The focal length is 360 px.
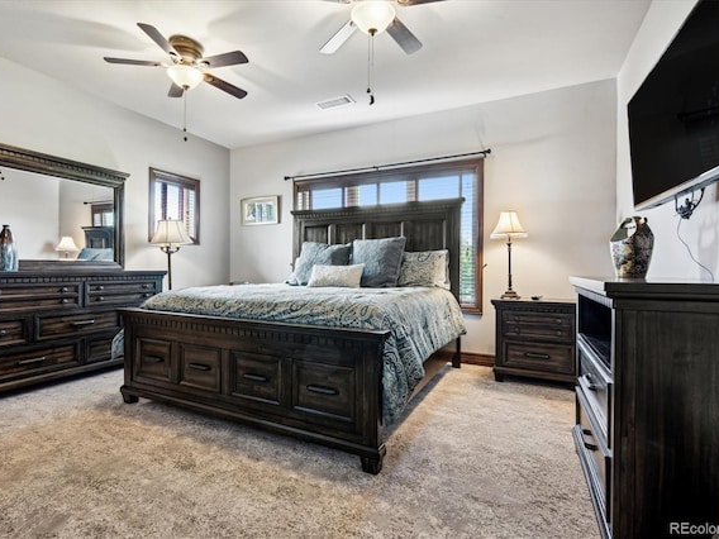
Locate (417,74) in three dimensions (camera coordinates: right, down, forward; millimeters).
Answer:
(513, -1766, 3293)

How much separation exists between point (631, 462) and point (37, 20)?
4122 mm

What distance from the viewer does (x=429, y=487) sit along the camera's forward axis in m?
1.69

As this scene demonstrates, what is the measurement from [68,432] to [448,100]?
13.9 feet

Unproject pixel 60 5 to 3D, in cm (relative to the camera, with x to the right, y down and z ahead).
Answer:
(-199, -175, 233)

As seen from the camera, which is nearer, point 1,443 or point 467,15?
point 1,443

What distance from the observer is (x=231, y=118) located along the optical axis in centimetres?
425

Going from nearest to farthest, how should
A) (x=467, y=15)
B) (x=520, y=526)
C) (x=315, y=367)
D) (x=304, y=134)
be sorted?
1. (x=520, y=526)
2. (x=315, y=367)
3. (x=467, y=15)
4. (x=304, y=134)

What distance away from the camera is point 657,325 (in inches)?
43.2

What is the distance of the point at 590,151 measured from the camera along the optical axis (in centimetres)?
353

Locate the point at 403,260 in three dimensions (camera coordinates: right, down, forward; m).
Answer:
(0.45, -0.10, 3.78)

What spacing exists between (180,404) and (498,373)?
2.63 metres

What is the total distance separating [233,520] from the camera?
4.71ft

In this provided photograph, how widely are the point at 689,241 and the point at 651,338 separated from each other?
1157 millimetres

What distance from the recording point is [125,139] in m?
3.98

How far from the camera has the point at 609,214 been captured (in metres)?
3.47

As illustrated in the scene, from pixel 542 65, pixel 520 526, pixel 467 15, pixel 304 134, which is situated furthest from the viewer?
pixel 304 134

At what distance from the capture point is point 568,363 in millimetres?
3082

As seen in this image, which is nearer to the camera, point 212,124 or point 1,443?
point 1,443

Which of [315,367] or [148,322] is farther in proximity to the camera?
[148,322]

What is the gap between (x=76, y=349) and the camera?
10.4 ft

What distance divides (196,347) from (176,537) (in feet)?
3.95

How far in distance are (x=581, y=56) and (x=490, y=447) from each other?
3146mm
